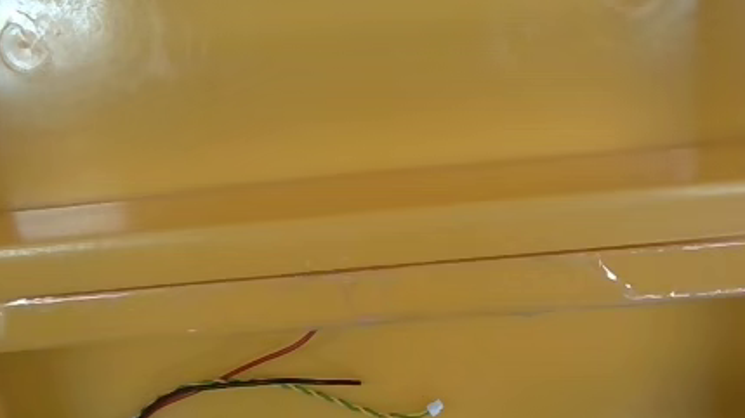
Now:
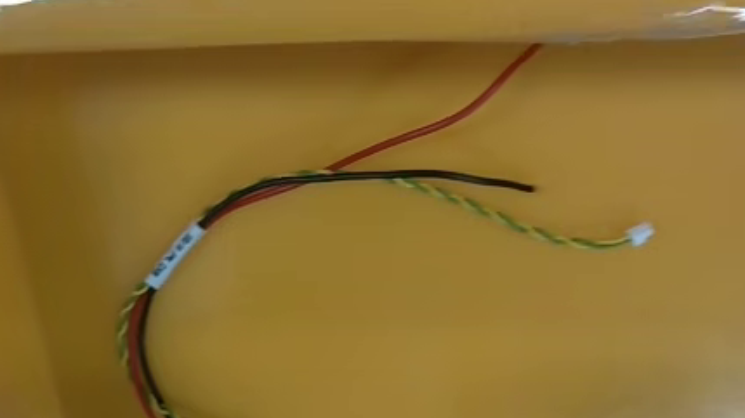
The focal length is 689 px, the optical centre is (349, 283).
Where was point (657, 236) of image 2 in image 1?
[446, 409]
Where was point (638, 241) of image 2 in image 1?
[434, 413]
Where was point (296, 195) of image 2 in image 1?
[202, 396]
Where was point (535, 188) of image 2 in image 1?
[362, 381]
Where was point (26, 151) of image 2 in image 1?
[18, 377]
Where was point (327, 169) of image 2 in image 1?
[221, 378]
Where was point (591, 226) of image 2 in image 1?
[402, 405]
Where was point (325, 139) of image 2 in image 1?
[219, 359]
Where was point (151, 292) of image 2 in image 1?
out of view
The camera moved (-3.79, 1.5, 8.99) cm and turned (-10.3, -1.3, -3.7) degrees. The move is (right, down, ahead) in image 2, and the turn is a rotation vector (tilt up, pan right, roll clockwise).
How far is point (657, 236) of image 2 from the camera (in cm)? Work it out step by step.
In image 1: (446, 409)
Lens distortion: small
Corrected for the turn = (446, 409) rotated by (10.3, 1.3, 3.7) degrees = (456, 290)
Shift in x = 456 - 657 = -201 px
Pixels from centre = 456 - 349 = 107 px
Depth = (focal length * move right - pixels from centre * move ahead) / shift = (689 * (-3.79) - 107 * 8.99) / (-201) = (-2611.31 - 961.93) / (-201) = -3573.24 / (-201) = 17.8 cm
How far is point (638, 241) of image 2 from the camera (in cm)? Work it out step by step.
In image 1: (434, 413)
Lens distortion: small
Corrected for the turn = (434, 413) rotated by (10.3, 1.3, 3.7) degrees = (444, 294)
Shift in x = 444 - 638 = -194 px
Pixels from centre = 444 - 349 = 95 px
Depth = (focal length * move right - pixels from centre * move ahead) / shift = (689 * (-3.79) - 95 * 8.99) / (-194) = (-2611.31 - 854.05) / (-194) = -3465.36 / (-194) = 17.9 cm
